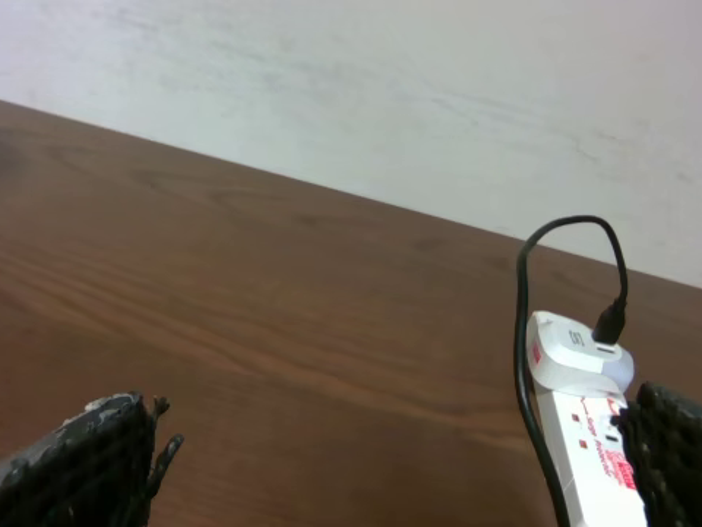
1. Please tell me whether the surface at (x=230, y=95) or the surface at (x=610, y=350) is farther from the camera.
The surface at (x=230, y=95).
2. How far is the surface at (x=458, y=434) from where the picture was taken, in cm?
About 30.9 centimeters.
3. Out of the surface at (x=641, y=103) and the surface at (x=639, y=375), which one is the farther away?
The surface at (x=641, y=103).
4. Could you check if the surface at (x=123, y=208) is closer to the camera than 20 centimeters? Yes or no?
No.
5. how far the surface at (x=458, y=434) from the surface at (x=610, y=350)
Use cm.
About 12.7 centimeters.
6. Between the surface at (x=132, y=463) and the surface at (x=641, y=103), how far is it, in cm?
About 59.4 centimeters.
7. In this image, is the surface at (x=132, y=463) over 20 centimeters away from the camera? Yes or no?
No.
